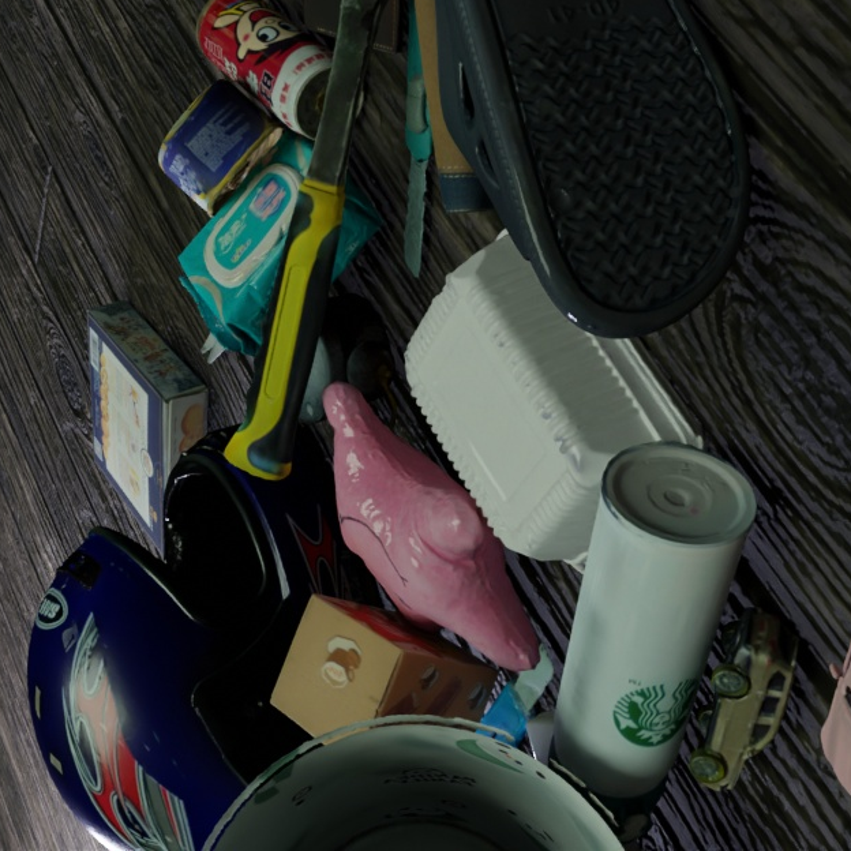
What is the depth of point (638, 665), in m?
0.571
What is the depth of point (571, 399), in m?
0.626
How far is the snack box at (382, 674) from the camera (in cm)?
79.1
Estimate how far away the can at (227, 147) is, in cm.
83.6
